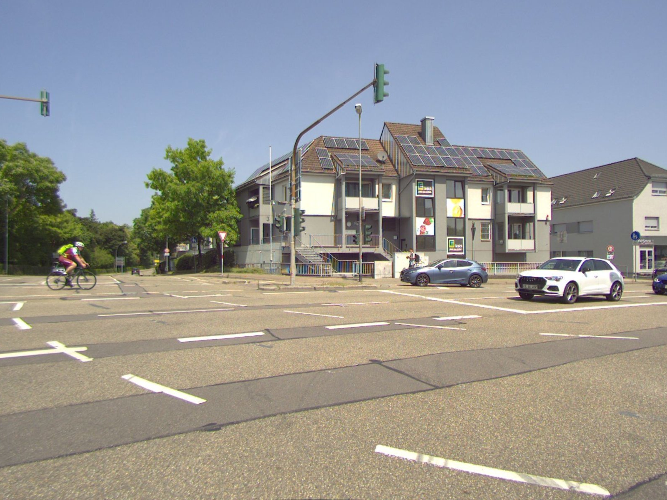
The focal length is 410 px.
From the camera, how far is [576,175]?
5270cm

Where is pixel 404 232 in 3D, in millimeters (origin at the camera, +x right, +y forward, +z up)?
(5757, 33685, 1389)

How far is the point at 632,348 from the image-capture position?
6946mm

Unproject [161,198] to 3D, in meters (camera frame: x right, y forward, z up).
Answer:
(-15.76, 36.93, 4.49)

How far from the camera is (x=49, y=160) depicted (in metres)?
53.7

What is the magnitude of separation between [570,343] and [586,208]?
46833 millimetres

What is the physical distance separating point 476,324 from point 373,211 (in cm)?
2499

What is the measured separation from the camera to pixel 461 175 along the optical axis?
34107mm

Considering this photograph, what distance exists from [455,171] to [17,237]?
56048mm

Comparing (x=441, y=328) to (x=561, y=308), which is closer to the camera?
(x=441, y=328)

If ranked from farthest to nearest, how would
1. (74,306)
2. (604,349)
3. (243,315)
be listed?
(74,306) > (243,315) > (604,349)

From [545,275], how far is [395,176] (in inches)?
842

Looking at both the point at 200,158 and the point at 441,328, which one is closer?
the point at 441,328

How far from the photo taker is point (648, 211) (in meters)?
43.2

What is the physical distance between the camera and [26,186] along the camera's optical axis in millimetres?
50723

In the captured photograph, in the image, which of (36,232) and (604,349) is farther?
(36,232)

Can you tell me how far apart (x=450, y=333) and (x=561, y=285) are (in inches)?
336

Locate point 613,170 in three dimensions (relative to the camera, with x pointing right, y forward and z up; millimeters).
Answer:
(31246, 47133, 8526)

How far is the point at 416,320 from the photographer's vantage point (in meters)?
9.30

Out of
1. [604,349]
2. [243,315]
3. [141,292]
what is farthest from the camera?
[141,292]

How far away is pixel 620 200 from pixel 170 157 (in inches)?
1745

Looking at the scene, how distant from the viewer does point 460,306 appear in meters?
12.0

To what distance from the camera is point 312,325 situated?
8.17 m
